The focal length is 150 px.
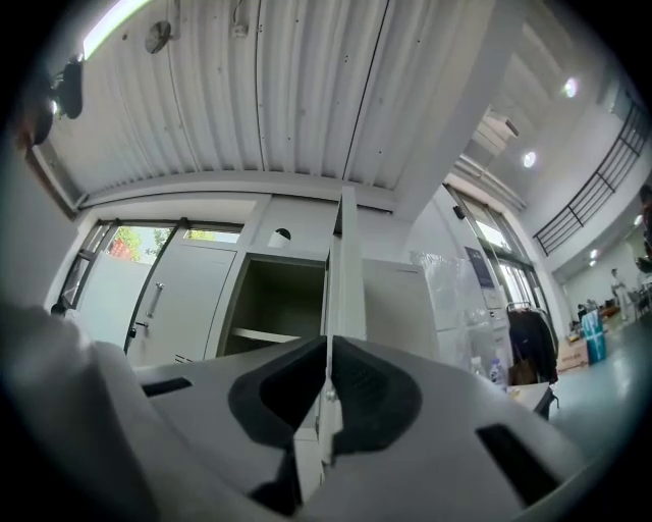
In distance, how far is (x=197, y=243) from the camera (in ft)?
1.377

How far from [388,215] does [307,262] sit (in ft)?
3.882

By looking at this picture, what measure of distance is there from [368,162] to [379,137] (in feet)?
0.774

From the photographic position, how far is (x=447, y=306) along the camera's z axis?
462mm

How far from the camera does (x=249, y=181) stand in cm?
115.2

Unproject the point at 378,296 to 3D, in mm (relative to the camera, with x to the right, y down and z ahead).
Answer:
(143, 100, 417)

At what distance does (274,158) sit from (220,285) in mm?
1270

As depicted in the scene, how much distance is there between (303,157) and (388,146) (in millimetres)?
722

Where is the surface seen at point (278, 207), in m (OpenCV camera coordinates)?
(-0.407, -0.441, 1.205)

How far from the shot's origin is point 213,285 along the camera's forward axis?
0.363 m

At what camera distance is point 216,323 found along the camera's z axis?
0.316 metres

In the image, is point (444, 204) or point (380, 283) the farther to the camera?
point (444, 204)

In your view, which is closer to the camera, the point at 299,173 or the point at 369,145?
the point at 369,145

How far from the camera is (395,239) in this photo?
1205 mm

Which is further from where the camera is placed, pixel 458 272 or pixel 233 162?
pixel 233 162

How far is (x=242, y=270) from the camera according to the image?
414mm

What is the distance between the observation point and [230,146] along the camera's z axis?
103.5cm
